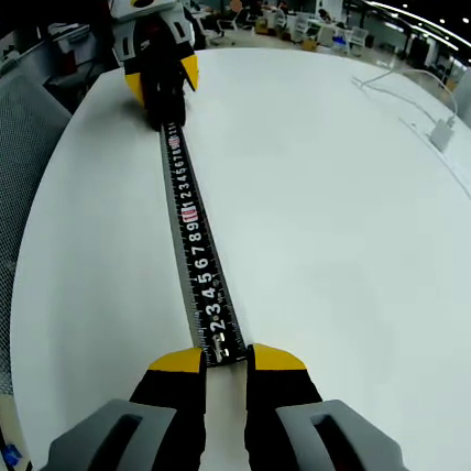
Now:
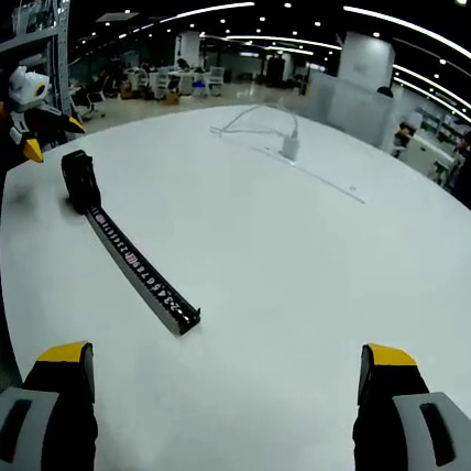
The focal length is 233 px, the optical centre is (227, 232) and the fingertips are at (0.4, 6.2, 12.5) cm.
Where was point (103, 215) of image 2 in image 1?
[180, 138]
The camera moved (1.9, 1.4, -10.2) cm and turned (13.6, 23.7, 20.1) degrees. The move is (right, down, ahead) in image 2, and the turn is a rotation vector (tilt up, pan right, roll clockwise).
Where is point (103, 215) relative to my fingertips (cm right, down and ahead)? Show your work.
Match in image 1: (180, 138)
Lens distortion: too large to triangulate
Depth by eye: about 28.9 cm
Right of the camera: about -17.0 cm
Down from the camera: about -2.4 cm
Offset = (right, down, depth) - fingertips = (-17.0, -2.4, 28.9) - (0.4, 6.2, 12.5) = (-17.4, -8.6, 16.4) cm
Between the fingers? no
